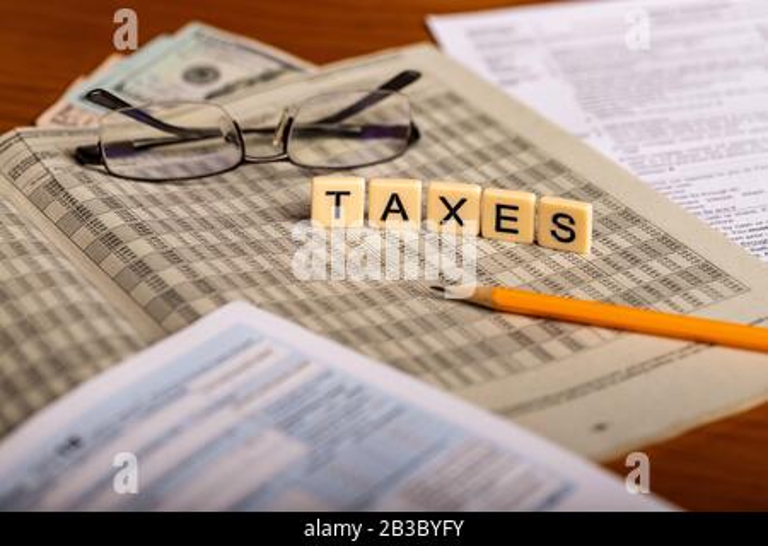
Input: What length does the eyeglasses near (236, 145) have?
Output: The estimated length of the eyeglasses near (236, 145) is 13.3 cm.
Input: What's the camera depth reading for the eyeglass temple arm near (366, 103)?
Output: The camera is separated from the eyeglass temple arm near (366, 103) by 80.3 cm.
Input: Depth of the eyeglasses near (236, 145) from the viewer?
Output: The scene depth at the eyeglasses near (236, 145) is 77.4 cm.
Input: How far off is the eyeglass frame near (248, 159) from whoever took this picture?
Output: From where the picture was taken, the eyeglass frame near (248, 159) is about 76.9 cm away.
